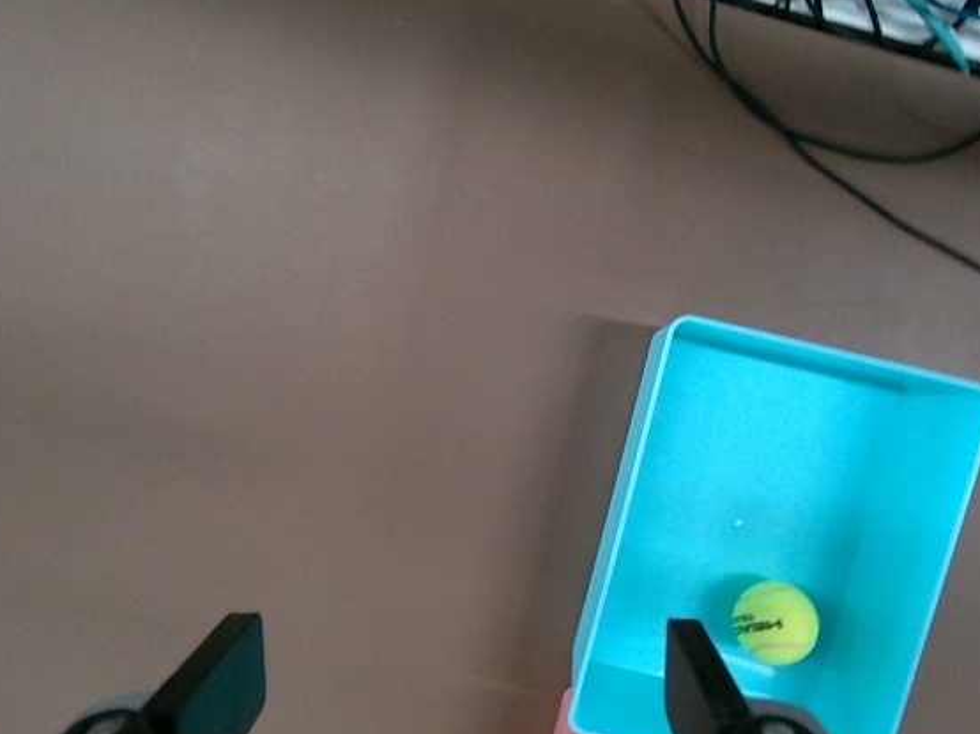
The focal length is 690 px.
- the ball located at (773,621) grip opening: 7 centimetres
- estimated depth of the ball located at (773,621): 54 centimetres
